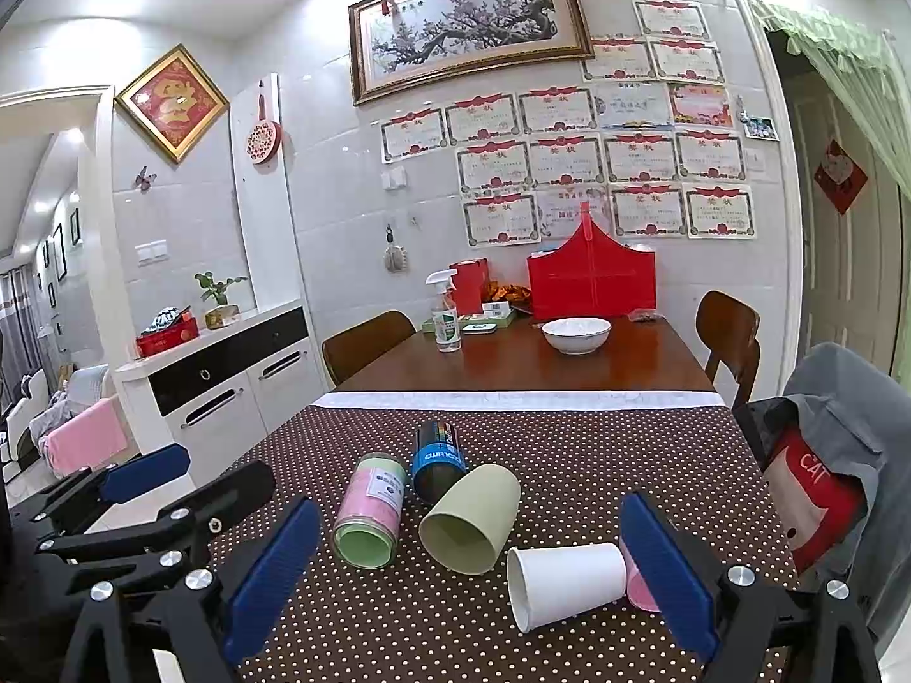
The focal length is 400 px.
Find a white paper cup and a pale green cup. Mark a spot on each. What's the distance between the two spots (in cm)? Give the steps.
White paper cup: at (561, 582), depth ≈ 26.1 cm
Pale green cup: at (480, 516), depth ≈ 33.2 cm
Gap in the image plane ≈ 6.7 cm
Depth gap = 33.2 - 26.1 = 7.1 cm
Distance = √(gap in the image plane² + depth gap²) = √(6.7² + 7.1²) = 9.8 cm
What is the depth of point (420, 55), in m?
1.114
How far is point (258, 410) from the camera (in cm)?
143.0
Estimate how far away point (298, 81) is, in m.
1.268
